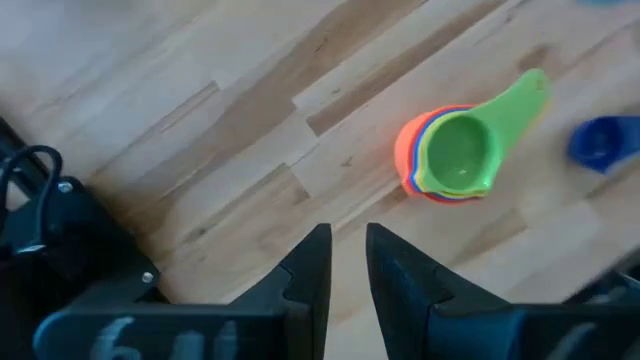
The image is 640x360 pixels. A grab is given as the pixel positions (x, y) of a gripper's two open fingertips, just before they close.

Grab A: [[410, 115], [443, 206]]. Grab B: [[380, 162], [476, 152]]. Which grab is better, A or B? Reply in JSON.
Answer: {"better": "A", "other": "finger_hits_object"}

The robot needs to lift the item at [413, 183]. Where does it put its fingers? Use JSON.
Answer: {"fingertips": [[420, 107], [437, 204]]}

